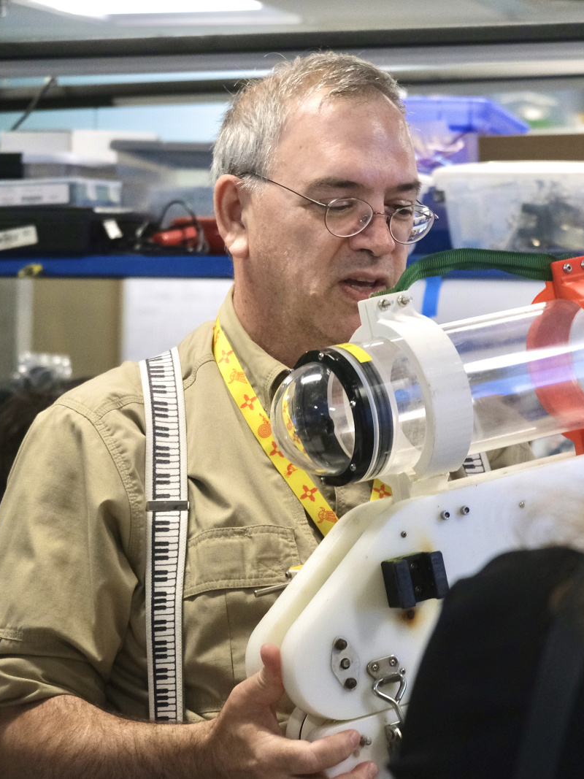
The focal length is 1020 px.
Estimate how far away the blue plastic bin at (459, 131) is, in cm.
235.7
